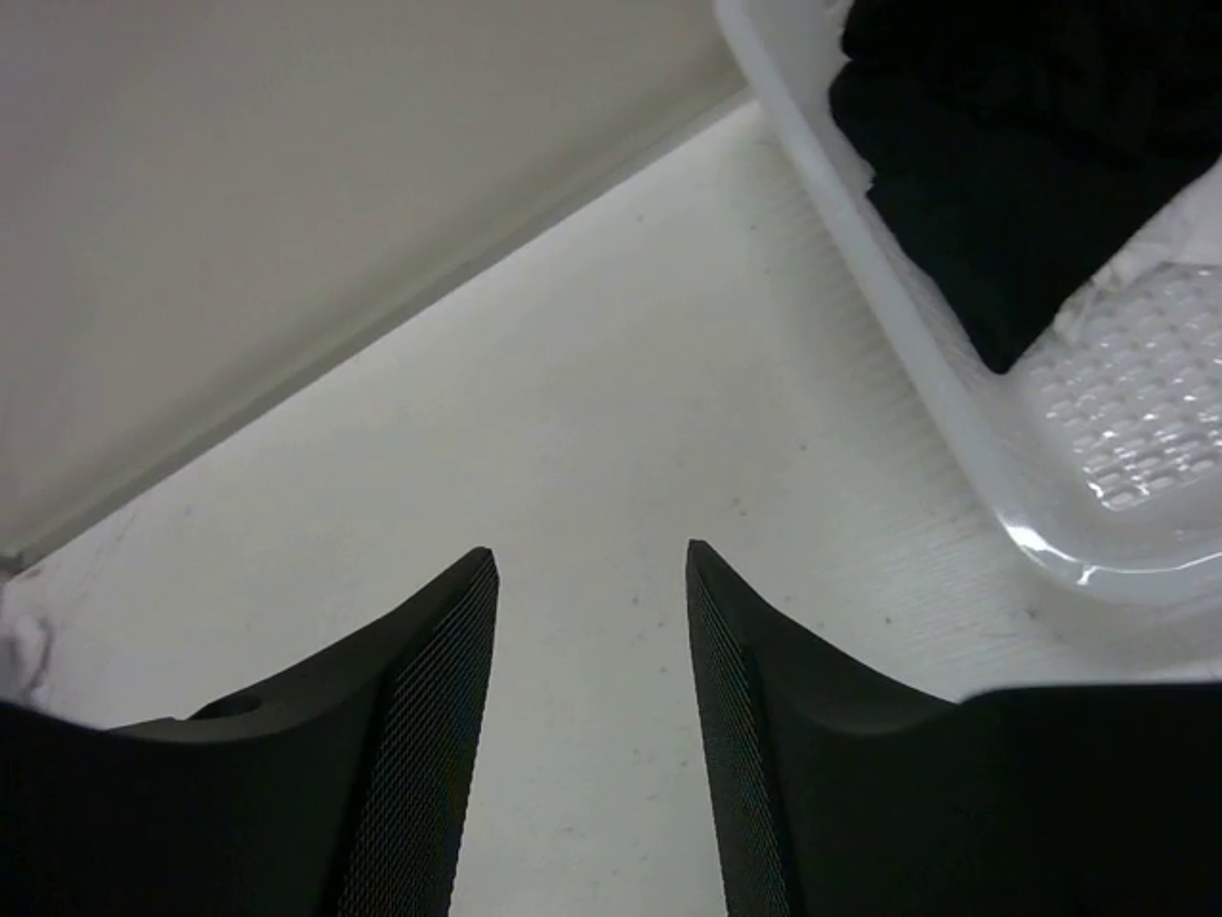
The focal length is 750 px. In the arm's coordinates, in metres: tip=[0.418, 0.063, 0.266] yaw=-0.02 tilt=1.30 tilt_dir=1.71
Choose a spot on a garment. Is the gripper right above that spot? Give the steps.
Garment: pixel (993, 174)
Spot straight below the gripper: (870, 675)
Error right in the picture ≈ 0.096 m
Error up in the picture ≈ 0.202 m
Picture right, in the arm's axes = (cos(yaw), sin(yaw)) = (cos(-0.02), sin(-0.02)) = (1.000, -0.020)
Picture up, in the arm's axes = (-sin(yaw), cos(yaw)) = (0.020, 1.000)
Move = error right × picture right + error up × picture up = 0.096 × (1.000, -0.020) + 0.202 × (0.020, 1.000) = (0.100, 0.200) m
New position = tip + move = (0.418, 0.063) + (0.100, 0.200) = (0.518, 0.263) m
Length of the move = √(0.100² + 0.200²) = 0.224 m
Lined up (within 0.02 m)? 0.224 ≥ 0.02, so no
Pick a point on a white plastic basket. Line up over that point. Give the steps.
White plastic basket: pixel (963, 405)
Spot straight below the gripper: (870, 675)
Error right in the picture ≈ 0.067 m
Error up in the picture ≈ 0.073 m
Picture right, in the arm's axes = (cos(yaw), sin(yaw)) = (cos(-0.02), sin(-0.02)) = (1.000, -0.020)
Picture up, in the arm's axes = (-sin(yaw), cos(yaw)) = (0.020, 1.000)
Move = error right × picture right + error up × picture up = 0.067 × (1.000, -0.020) + 0.073 × (0.020, 1.000) = (0.068, 0.072) m
New position = tip + move = (0.418, 0.063) + (0.068, 0.072) = (0.486, 0.135) m
Length of the move = √(0.068² + 0.072²) = 0.099 m
Lined up already (within 0.02 m)? 0.099 ≥ 0.02, so no
